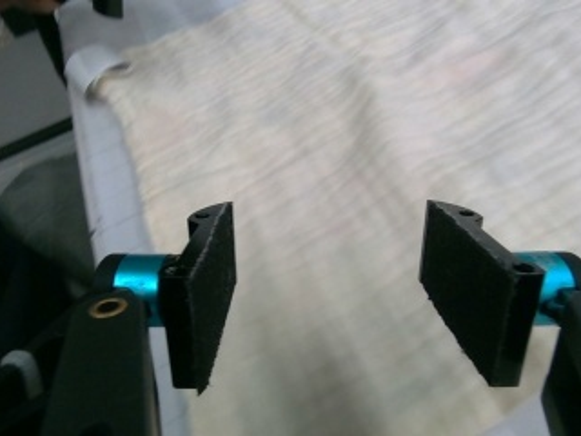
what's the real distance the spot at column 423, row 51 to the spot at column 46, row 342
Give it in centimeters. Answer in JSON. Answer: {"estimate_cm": 22.5}
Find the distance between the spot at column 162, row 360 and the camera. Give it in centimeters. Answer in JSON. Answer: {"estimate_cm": 14.3}
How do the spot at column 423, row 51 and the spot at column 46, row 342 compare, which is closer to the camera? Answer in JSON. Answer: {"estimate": "spot at column 46, row 342"}
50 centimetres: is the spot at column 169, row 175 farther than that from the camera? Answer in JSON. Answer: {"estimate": false}
